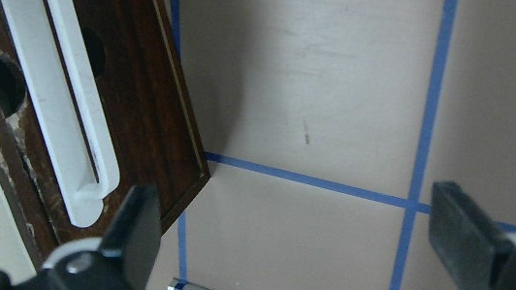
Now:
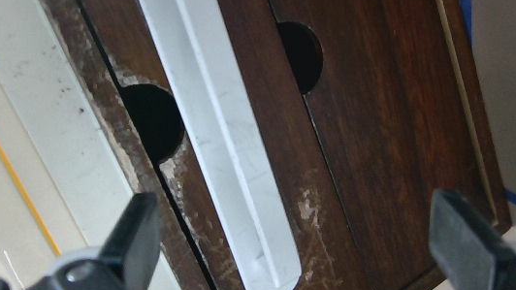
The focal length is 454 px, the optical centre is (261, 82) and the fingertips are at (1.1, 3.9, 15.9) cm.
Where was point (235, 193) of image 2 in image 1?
[64, 140]
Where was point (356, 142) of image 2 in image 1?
[127, 114]
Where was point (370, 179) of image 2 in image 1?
[136, 140]
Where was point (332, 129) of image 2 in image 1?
[113, 104]
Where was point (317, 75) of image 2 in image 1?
[103, 66]
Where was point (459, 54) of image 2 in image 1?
[175, 64]
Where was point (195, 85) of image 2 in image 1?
[39, 57]
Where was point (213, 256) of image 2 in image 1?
[46, 191]
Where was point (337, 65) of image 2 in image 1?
[113, 62]
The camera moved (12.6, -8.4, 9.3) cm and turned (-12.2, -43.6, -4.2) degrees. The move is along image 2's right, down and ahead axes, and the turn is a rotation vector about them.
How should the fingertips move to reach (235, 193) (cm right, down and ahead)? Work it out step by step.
In image 1: (64, 140)
Lens distortion: small
Corrected for the turn = (64, 140) rotated by (12.2, 43.6, 4.2) degrees = (429, 37)
Parallax in x = 429 − 235 = 194 px
Pixels from centre = 429 − 261 = 168 px
Depth = (focal length × move right − pixels from centre × move ahead) ÷ parallax = (454 × 12.6 − 168 × 9.3) ÷ 194 = (5720.4 − 1562.4) ÷ 194 = 4158 ÷ 194 = 21.4 cm
Right of the camera = (x − centre x) × depth ÷ focal length = (235 − 261) × 21.4 ÷ 454 = -1.2 cm
Down from the camera = (y − centre y) × depth ÷ focal length = (193 − 82) × 21.4 ÷ 454 = 5.2 cm
Offset = (right, down, depth) − fingertips = (-1.2, 5.2, 21.4) − (1.1, 3.9, 15.9) = (-2.3, 1.3, 5.5) cm
Between the fingers? no
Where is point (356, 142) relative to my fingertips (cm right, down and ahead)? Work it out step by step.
In image 1: (127, 114)
Lens distortion: small
Corrected for the turn = (127, 114) rotated by (12.2, 43.6, 4.2) degrees = (497, 14)
Parallax in x = 497 − 356 = 141 px
Pixels from centre = 497 − 261 = 236 px
Depth = (focal length × move right − pixels from centre × move ahead) ÷ parallax = (454 × 12.6 − 236 × 9.3) ÷ 141 = (5720.4 − 2194.8) ÷ 141 = 3525.6 ÷ 141 = 25.0 cm
Right of the camera = (x − centre x) × depth ÷ focal length = (356 − 261) × 25.0 ÷ 454 = 5.2 cm
Down from the camera = (y − centre y) × depth ÷ focal length = (142 − 82) × 25.0 ÷ 454 = 3.3 cm
Offset = (right, down, depth) − fingertips = (5.2, 3.3, 25.0) − (1.1, 3.9, 15.9) = (4.1, -0.6, 9.1) cm
Between the fingers? no
